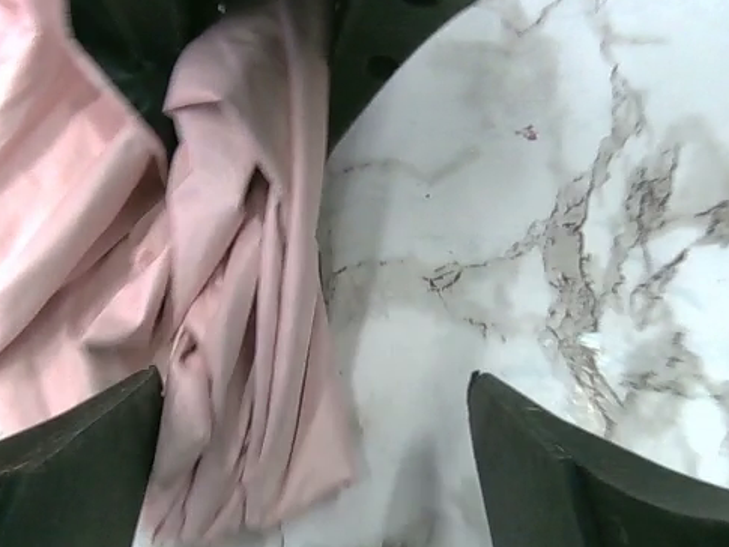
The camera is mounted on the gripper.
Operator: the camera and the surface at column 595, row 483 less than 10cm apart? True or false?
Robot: True
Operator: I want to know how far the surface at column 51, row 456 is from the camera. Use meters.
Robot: Close to 0.089m.
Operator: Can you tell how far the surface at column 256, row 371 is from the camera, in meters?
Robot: About 0.145m.
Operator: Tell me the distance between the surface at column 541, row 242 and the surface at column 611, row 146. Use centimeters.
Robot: Close to 5.0cm.
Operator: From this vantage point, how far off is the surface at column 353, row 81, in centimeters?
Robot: I'd say 15.0cm.
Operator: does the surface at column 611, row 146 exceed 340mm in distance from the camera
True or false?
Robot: False
